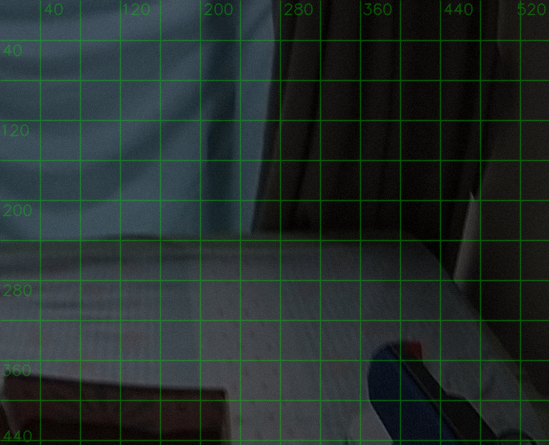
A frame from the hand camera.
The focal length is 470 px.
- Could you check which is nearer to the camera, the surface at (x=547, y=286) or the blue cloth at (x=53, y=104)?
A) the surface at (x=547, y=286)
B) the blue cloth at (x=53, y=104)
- A) the surface at (x=547, y=286)
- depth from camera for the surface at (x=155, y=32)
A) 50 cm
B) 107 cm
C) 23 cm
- B) 107 cm
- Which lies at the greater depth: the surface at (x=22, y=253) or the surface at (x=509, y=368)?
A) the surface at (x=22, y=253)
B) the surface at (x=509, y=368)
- A) the surface at (x=22, y=253)
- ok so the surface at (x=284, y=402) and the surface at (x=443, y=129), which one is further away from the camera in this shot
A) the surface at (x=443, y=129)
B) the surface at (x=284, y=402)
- A) the surface at (x=443, y=129)
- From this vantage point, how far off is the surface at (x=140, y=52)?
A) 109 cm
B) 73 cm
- A) 109 cm
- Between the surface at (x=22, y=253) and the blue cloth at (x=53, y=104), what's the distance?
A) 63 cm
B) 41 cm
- B) 41 cm
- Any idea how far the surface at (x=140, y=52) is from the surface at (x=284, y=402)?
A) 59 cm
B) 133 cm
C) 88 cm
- C) 88 cm
